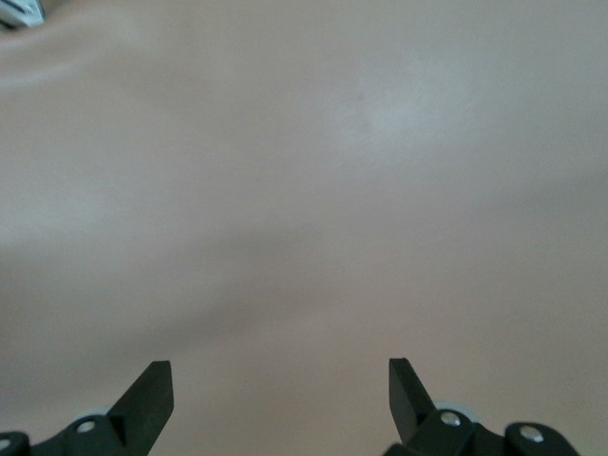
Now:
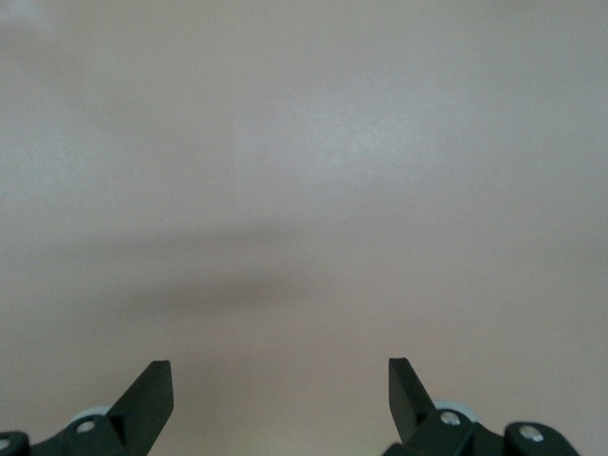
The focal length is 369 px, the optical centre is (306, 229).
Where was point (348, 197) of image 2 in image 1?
[509, 159]
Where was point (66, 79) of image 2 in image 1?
[180, 97]
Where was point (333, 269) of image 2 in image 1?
[505, 243]
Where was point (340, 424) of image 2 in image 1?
[538, 414]
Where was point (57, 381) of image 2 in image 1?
[223, 422]
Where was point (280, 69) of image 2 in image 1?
[410, 32]
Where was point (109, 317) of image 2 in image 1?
[267, 345]
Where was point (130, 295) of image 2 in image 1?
[285, 317]
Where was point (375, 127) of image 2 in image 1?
[528, 73]
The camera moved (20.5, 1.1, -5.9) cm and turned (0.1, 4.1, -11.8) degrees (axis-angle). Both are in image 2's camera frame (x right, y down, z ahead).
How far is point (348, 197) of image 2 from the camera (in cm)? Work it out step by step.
Match in image 1: (509, 159)
Lens distortion: small
Corrected for the turn = (509, 159) rotated by (-0.1, -4.1, 11.8) degrees = (485, 201)
Disparity in x = 485 − 348 = 137 px
Pixels from centre = 485 − 306 = 179 px
Depth = (focal length × move right − pixels from centre × move ahead) / disparity = (369 × 20.5 − 179 × (-5.9)) / 137 = (7564.5 − (-1056.1)) / 137 = 8620.6 / 137 = 62.9 cm
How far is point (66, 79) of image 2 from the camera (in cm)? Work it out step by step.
Match in image 1: (180, 97)
Lens distortion: small
Corrected for the turn = (180, 97) rotated by (-0.1, -4.1, 11.8) degrees = (181, 68)
Disparity in x = 181 − 66 = 115 px
Pixels from centre = 181 − 306 = -125 px
Depth = (focal length × move right − pixels from centre × move ahead) / disparity = (369 × 20.5 − (-125) × (-5.9)) / 115 = (7564.5 − 737.5) / 115 = 6827 / 115 = 59.4 cm
